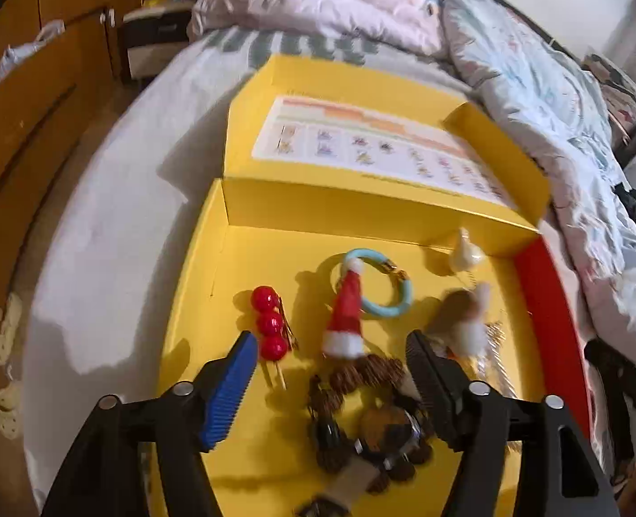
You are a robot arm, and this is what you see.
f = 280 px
Any red bead hair clip in view? Reply YES or NO.
YES
Give the pixel coordinates of a watch.
(388, 430)
At which pixel can you see a yellow box, and how far away, in inches?
(199, 294), 6.8in
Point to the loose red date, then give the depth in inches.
I don't see the loose red date anywhere in the frame.
Tell me which of the spot at pixel (274, 259) and the Santa hat clip is more distant from the lens. Answer in a sentence.
Of the spot at pixel (274, 259) and the Santa hat clip, the one farther from the camera is the spot at pixel (274, 259).
Does the spot at pixel (286, 195) appear deeper in the image than the spot at pixel (152, 320)? Reply YES or NO.
YES
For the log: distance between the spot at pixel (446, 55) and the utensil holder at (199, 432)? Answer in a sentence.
I can't find the utensil holder in this picture.
